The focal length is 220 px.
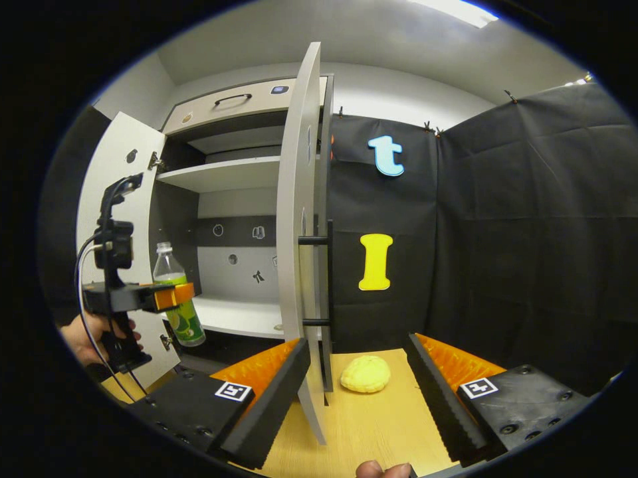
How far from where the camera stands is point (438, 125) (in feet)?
3.653

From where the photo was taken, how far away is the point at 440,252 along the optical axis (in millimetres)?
1009

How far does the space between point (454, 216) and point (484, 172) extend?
12.35 inches

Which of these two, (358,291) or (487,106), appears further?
(487,106)

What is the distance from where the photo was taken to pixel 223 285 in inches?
29.44

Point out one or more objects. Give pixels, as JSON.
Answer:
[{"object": "worktop", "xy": [373, 425]}]

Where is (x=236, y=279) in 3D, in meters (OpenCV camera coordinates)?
(-0.317, 0.170, 0.748)

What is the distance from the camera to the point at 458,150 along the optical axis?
87.3cm

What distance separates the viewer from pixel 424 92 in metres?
1.199

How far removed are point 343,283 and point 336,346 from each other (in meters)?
0.421

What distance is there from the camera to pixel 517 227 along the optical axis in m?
0.540

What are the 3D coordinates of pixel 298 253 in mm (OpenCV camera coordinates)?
(-21, 16, 207)

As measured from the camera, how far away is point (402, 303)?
1.045 meters

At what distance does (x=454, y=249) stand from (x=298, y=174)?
99.6 cm

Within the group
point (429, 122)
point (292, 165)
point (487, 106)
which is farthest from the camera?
point (487, 106)

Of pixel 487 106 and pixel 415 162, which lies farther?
pixel 487 106

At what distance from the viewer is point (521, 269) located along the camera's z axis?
50.9cm

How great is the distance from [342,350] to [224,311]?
76.9 centimetres
